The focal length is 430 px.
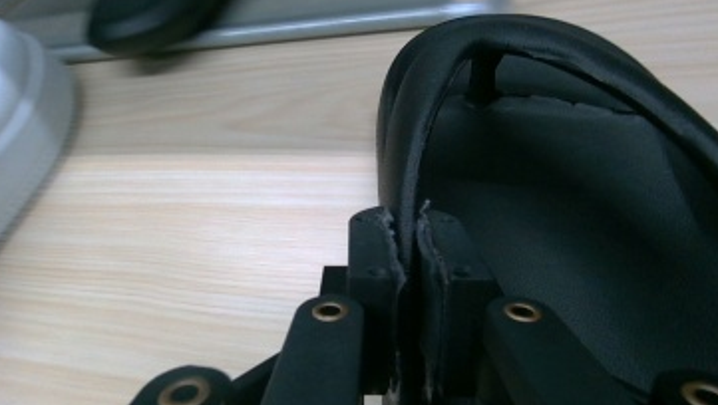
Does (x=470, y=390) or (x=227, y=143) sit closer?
(x=470, y=390)

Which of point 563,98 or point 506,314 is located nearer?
point 506,314

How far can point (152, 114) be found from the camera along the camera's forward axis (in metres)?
0.264

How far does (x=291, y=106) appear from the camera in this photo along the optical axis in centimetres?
23.7

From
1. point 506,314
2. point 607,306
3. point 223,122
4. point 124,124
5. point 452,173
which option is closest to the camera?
point 506,314

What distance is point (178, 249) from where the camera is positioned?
0.193 m

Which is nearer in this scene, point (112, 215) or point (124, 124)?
point (112, 215)

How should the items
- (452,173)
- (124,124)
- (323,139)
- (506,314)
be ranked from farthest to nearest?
(124,124)
(323,139)
(452,173)
(506,314)

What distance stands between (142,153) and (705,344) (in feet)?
0.839

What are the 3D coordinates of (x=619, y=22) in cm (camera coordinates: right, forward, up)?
(13.1, 21.7, 9.1)

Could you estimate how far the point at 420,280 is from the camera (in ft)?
0.275

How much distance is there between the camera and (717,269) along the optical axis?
11.7 centimetres

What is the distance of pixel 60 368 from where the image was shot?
16.9 cm

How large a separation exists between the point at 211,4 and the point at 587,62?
0.259 meters

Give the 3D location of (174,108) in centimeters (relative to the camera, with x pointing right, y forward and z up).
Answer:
(-11.1, 26.2, 5.7)

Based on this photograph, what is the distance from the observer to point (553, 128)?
0.579ft

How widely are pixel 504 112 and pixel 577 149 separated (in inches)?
1.34

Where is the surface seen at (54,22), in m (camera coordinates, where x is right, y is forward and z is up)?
(-0.260, 0.373, 0.154)

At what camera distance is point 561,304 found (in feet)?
0.399

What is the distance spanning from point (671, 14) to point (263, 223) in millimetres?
222

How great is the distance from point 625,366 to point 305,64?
22.0 cm

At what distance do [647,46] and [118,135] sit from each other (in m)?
0.286

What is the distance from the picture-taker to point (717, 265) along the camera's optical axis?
0.386 feet
